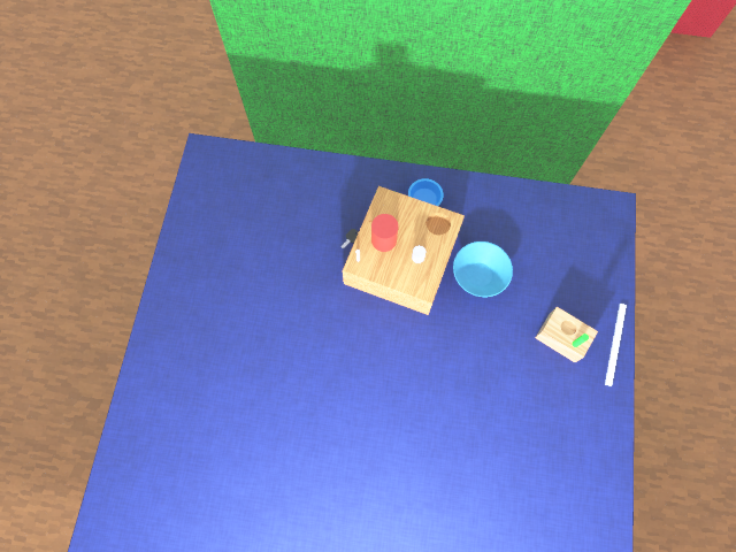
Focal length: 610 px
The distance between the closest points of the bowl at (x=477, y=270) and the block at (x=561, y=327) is 9.5 cm.
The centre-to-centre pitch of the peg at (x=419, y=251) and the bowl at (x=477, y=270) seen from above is 12.6 cm.
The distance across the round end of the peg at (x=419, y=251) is 2.3 cm.
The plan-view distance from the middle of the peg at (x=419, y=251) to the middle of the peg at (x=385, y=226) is 7.2 cm.
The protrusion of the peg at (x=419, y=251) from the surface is 2.7 cm.
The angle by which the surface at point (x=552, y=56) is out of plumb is 0 degrees.
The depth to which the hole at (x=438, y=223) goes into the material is 1.9 cm.
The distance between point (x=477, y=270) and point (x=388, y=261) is 19.2 cm.
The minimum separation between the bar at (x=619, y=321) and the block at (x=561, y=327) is 4.4 cm.
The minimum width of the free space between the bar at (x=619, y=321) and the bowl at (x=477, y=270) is 21.8 cm.
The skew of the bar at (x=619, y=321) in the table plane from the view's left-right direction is 73 degrees.
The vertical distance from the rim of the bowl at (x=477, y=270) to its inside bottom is 3.3 cm.
